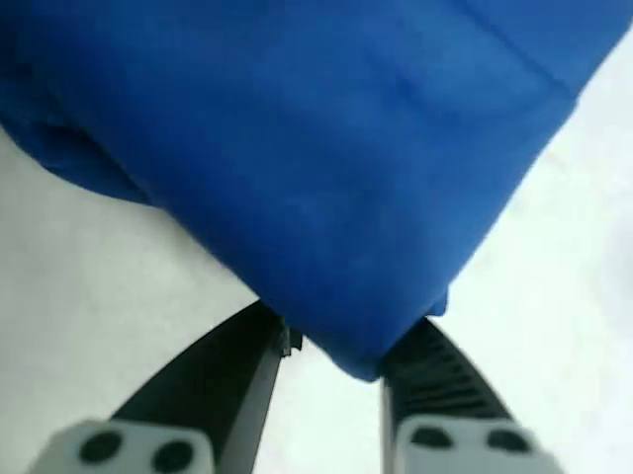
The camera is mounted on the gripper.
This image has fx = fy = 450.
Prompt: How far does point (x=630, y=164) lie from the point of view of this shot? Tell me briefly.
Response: Looks like 11.5 centimeters.

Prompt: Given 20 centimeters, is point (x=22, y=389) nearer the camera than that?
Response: Yes

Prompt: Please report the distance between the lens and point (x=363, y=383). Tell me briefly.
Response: Somewhere near 14.3 centimeters.

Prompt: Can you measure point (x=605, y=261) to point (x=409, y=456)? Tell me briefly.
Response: About 9.1 centimeters, straight-line.

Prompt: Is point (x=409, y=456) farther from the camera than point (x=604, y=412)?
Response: No

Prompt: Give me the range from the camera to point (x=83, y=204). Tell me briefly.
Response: Estimated at 12.2 centimeters.

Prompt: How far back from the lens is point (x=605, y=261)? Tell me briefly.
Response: Around 12.5 centimeters.

